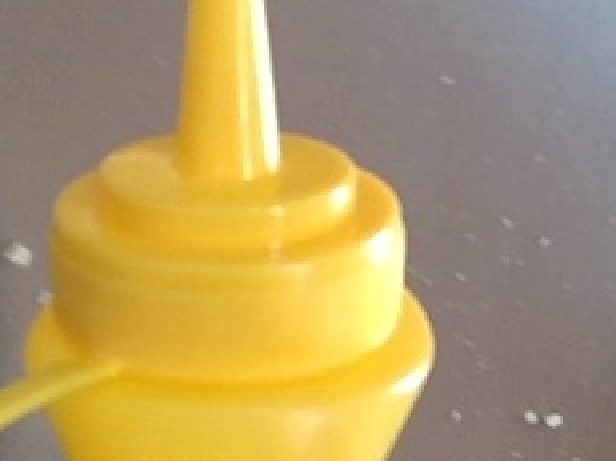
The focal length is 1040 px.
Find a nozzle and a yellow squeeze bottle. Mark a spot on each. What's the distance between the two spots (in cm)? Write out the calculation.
Nozzle: at (228, 123), depth ≈ 10.5 cm
Yellow squeeze bottle: at (228, 254), depth ≈ 10.2 cm
Offset across the image ≈ 1.3 cm
Depth offset = 10.5 − 10.2 = 0.3 cm
Straight-line distance = √(offset across the image² + depth offset²) = √(1.3² + 0.3²) = 1.3 cm
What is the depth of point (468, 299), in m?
0.33
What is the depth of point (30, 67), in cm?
20.2
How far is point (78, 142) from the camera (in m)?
0.22
